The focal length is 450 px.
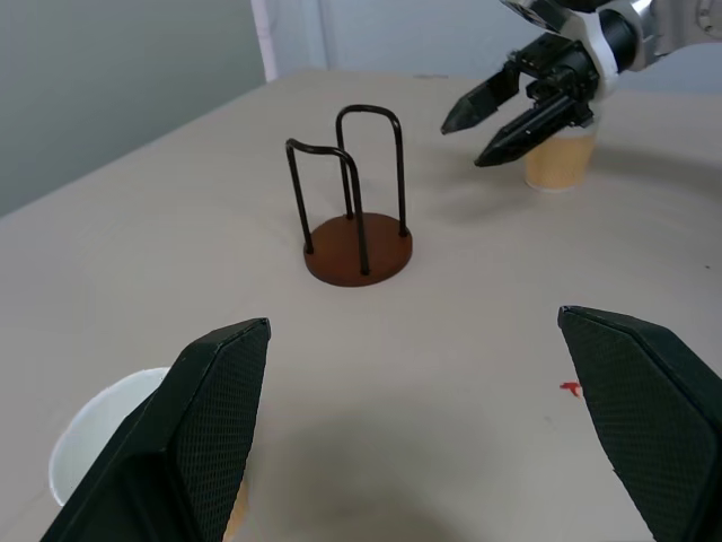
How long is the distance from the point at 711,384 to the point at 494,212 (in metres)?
0.363

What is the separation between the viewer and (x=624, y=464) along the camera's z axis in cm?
7.9

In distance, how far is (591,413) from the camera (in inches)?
3.62

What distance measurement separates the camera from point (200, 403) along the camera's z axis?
0.221 ft

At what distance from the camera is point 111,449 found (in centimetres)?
6.1

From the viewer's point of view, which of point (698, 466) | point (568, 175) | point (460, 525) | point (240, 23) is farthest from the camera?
point (240, 23)

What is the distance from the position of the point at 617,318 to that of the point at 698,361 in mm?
17

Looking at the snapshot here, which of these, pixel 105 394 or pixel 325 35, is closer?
pixel 105 394

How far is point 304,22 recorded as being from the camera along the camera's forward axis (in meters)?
0.887

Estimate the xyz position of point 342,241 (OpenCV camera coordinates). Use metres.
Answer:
(-0.016, -0.028, 0.395)

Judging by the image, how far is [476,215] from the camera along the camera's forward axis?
413 mm

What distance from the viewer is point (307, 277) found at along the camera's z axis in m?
0.379

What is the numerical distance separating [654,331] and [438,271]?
289mm

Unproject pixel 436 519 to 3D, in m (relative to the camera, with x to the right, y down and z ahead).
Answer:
(0.038, 0.125, 0.223)

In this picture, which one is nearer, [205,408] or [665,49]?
[205,408]

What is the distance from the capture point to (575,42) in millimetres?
319

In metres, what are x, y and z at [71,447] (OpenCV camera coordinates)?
(-0.134, 0.081, 0.203)

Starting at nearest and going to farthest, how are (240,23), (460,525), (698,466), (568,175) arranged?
(698,466) < (460,525) < (568,175) < (240,23)

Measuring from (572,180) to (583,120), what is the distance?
10.4 cm

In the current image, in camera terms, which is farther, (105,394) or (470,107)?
(470,107)

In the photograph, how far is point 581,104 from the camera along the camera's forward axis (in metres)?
0.323

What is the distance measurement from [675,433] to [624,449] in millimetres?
16

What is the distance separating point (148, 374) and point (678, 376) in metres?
0.226
